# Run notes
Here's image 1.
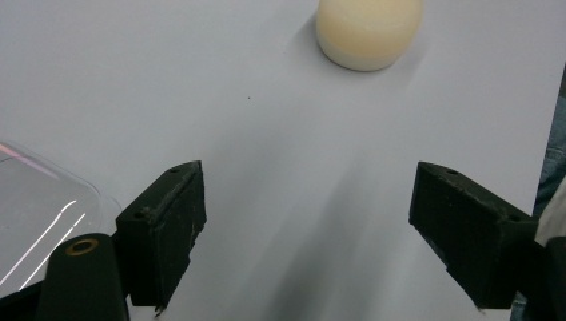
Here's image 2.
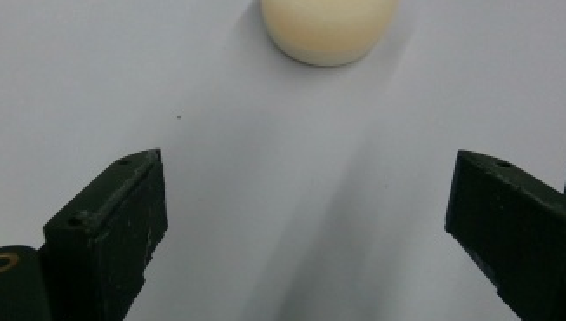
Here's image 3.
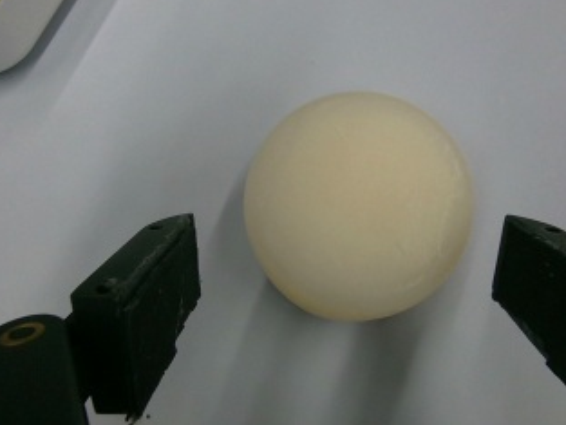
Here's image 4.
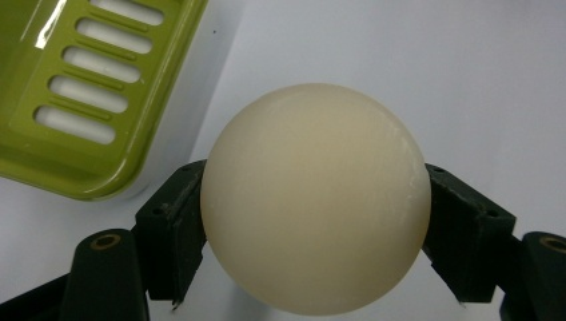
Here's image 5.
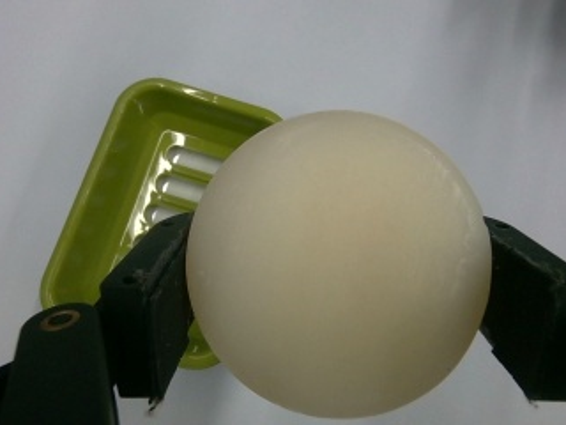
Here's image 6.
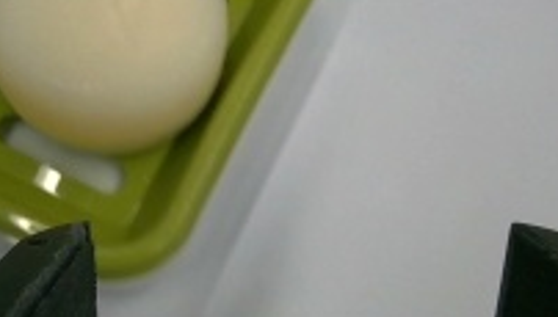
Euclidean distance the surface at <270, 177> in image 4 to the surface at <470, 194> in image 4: 52 mm
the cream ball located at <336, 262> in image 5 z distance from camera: 74 mm
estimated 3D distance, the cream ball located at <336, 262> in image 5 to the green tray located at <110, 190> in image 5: 156 mm
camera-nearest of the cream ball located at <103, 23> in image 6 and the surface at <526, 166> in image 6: the cream ball located at <103, 23> in image 6
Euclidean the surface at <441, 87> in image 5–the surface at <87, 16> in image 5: 226 mm
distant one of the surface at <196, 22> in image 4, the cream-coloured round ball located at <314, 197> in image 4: the surface at <196, 22> in image 4
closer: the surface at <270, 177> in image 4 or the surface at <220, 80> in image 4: the surface at <270, 177> in image 4
